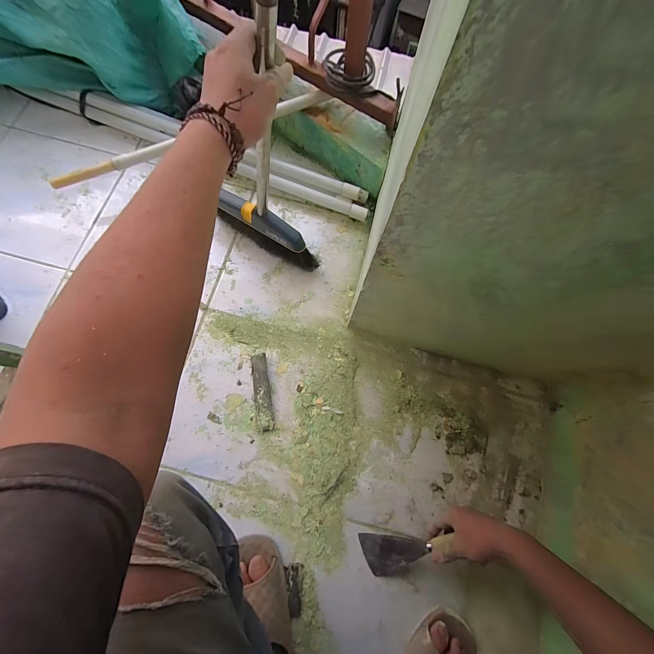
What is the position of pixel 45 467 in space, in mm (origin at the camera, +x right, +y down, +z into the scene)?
(-125, 62, 139)

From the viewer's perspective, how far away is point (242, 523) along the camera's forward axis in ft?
1.793

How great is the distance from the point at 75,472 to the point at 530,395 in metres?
0.716

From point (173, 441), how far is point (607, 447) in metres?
0.724

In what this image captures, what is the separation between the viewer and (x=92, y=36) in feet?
1.994

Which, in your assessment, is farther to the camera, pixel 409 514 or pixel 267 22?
pixel 409 514

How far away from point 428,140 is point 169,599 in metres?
0.413

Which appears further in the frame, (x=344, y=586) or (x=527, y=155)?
(x=344, y=586)

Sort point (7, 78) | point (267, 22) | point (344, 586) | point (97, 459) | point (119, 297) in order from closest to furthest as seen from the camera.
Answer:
1. point (97, 459)
2. point (119, 297)
3. point (267, 22)
4. point (344, 586)
5. point (7, 78)

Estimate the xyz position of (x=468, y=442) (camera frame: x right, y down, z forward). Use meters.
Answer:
(0.271, 0.221, 0.598)

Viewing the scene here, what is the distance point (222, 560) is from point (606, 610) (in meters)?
0.395

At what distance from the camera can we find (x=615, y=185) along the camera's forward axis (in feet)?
0.615

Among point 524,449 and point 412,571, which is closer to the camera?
point 412,571

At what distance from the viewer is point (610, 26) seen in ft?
0.404

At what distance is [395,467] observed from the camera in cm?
58.5

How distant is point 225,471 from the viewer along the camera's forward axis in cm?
56.6

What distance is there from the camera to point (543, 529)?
1.864 ft

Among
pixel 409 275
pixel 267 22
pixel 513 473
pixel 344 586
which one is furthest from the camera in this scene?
pixel 513 473

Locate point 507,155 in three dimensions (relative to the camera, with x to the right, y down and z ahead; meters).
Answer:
(0.108, -0.103, 0.187)

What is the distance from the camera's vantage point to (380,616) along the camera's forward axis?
1.732 feet

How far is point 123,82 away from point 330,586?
3.575ft

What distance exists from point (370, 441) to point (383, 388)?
0.333ft

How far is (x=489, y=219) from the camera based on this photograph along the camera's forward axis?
9.59 inches
